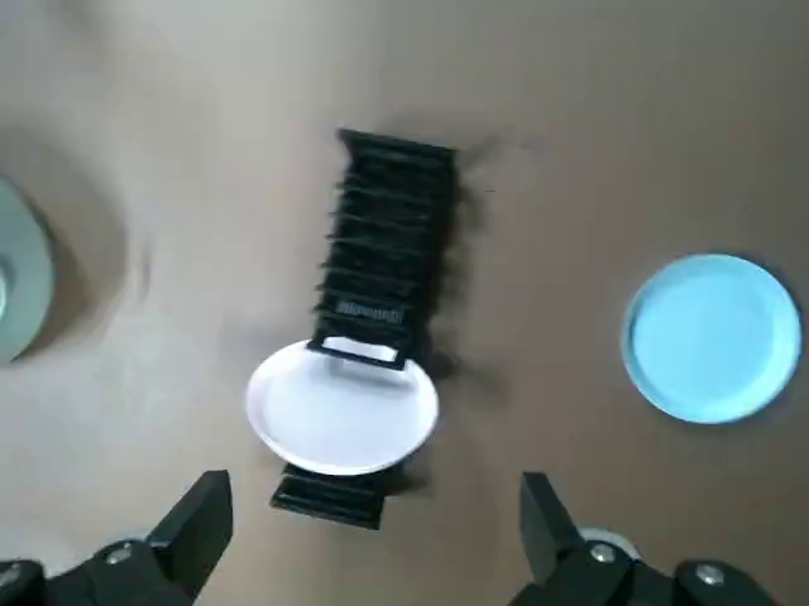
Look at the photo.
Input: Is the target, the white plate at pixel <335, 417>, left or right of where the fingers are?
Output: left
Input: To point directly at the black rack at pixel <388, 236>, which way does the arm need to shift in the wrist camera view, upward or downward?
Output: up
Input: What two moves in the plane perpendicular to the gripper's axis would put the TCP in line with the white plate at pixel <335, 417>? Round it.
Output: left: 6 cm, down: 9 cm
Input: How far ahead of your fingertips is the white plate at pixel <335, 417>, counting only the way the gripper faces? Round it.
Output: 32 cm
